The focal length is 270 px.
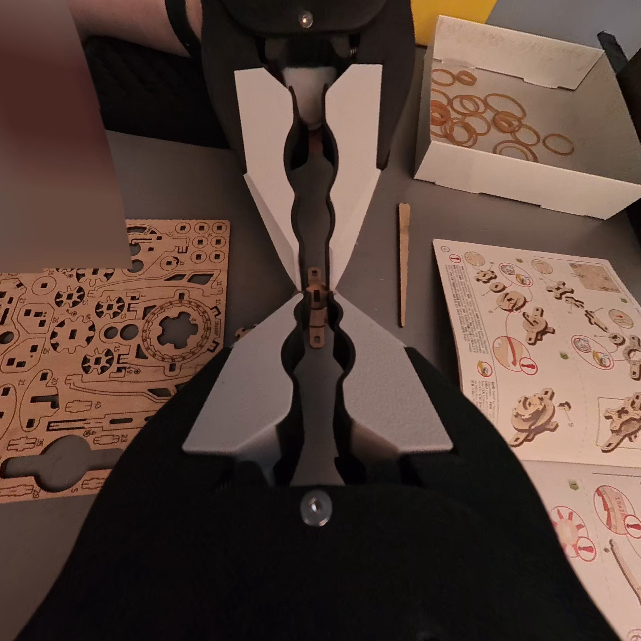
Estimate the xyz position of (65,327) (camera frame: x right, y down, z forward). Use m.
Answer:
(-0.149, 0.004, 0.157)

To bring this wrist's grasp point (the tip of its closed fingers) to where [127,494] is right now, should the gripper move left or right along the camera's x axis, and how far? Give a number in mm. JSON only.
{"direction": "left", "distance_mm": 38}

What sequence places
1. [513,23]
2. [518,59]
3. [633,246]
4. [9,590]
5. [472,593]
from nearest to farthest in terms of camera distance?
[472,593], [9,590], [633,246], [518,59], [513,23]

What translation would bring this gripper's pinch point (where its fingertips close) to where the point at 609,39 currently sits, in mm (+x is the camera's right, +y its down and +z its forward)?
(366, -341, 186)

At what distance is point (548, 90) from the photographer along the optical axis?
290 millimetres

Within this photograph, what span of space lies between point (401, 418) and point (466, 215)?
0.683ft

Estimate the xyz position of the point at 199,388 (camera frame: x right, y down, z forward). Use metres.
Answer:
(-0.036, 0.020, 0.080)

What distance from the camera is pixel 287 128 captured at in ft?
0.407

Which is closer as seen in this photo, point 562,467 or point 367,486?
point 367,486

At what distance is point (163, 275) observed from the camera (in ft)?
0.574

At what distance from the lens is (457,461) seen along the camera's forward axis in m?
0.062

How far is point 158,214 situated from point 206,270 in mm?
62

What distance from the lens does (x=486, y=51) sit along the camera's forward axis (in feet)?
0.916

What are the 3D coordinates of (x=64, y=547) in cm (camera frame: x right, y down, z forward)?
(-11.8, 10.4, 12.3)

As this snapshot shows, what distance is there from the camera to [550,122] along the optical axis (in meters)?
0.270

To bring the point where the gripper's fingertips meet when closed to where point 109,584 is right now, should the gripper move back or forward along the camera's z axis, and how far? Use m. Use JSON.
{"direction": "back", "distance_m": 0.112}

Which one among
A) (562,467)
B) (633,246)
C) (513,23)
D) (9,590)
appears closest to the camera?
(9,590)

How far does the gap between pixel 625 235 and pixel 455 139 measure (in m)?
0.163

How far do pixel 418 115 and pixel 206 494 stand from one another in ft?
1.085

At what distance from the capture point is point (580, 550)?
0.138 meters

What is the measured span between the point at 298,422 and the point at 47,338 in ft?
0.554

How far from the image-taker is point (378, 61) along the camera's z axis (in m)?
0.117

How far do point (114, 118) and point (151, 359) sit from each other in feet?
0.660

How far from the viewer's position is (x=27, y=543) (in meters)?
0.123

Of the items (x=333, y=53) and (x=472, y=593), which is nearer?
(x=472, y=593)

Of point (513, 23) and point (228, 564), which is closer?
point (228, 564)

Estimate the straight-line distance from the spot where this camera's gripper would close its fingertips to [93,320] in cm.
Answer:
13.4
